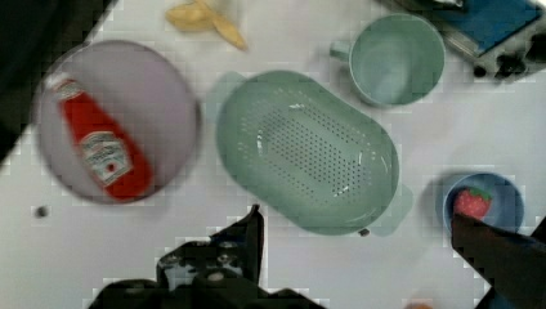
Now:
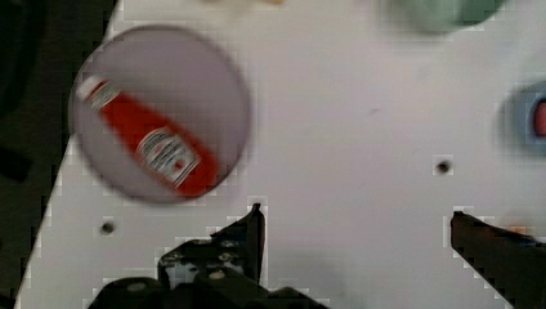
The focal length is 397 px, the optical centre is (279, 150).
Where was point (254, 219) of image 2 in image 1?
on the gripper
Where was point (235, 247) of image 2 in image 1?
on the gripper
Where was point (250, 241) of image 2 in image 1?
on the gripper
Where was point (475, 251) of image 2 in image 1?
on the gripper
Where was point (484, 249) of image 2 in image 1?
on the gripper
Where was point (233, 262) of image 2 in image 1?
on the gripper
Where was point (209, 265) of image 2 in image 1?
on the gripper
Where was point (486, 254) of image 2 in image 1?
on the gripper
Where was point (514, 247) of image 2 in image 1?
on the gripper
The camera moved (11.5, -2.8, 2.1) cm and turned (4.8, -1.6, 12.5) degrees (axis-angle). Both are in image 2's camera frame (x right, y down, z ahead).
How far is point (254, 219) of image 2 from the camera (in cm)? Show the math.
In image 1: it moves with the camera, so can't triangulate
Depth ≈ 14.4 cm
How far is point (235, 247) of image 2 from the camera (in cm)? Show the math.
In image 1: it moves with the camera, so can't triangulate
Depth ≈ 12.0 cm
